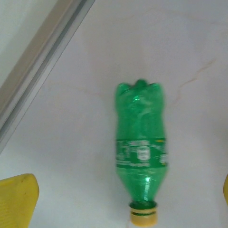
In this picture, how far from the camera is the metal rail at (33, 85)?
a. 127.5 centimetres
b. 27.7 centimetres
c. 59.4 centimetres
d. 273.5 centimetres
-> b.
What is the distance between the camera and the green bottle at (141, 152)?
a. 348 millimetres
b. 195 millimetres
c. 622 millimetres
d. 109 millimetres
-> b.
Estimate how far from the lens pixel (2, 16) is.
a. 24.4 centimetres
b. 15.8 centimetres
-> a.
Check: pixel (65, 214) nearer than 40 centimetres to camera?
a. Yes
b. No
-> a.
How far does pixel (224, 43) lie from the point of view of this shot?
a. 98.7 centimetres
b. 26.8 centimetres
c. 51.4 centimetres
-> b.
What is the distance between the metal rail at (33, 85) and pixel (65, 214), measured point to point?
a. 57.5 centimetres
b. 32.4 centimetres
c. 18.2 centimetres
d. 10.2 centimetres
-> c.
